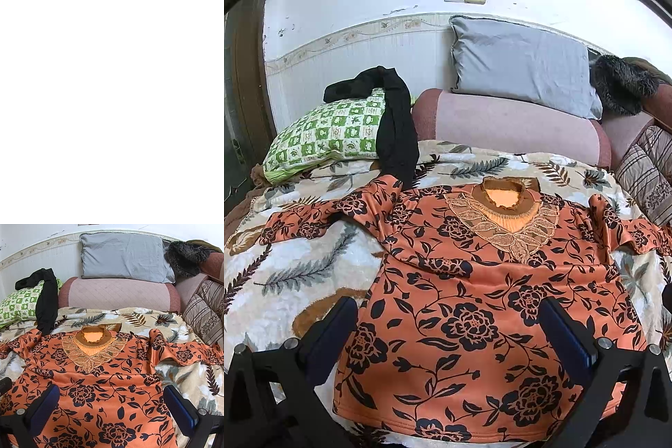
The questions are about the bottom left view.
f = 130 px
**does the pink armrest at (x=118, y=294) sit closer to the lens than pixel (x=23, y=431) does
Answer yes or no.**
no

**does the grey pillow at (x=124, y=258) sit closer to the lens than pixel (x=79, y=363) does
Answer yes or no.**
no

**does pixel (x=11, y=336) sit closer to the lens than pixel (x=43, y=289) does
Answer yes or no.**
yes

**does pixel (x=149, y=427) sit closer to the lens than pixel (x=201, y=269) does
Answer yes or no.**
yes

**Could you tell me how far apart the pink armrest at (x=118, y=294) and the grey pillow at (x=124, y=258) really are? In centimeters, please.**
~27.6 cm

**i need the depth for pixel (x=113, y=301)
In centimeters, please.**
That's 71.8 cm.

